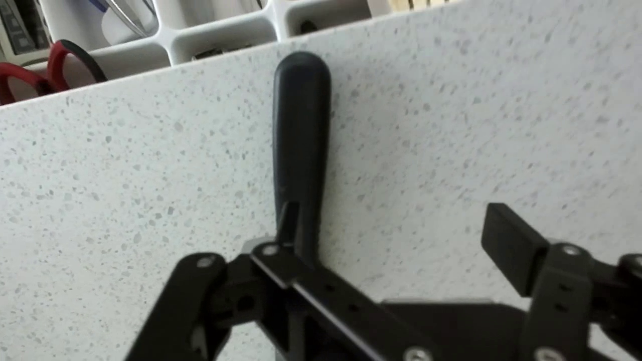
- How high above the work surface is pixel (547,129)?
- 0 mm
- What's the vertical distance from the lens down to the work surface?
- 205 mm
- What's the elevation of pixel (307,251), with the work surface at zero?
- 16 mm
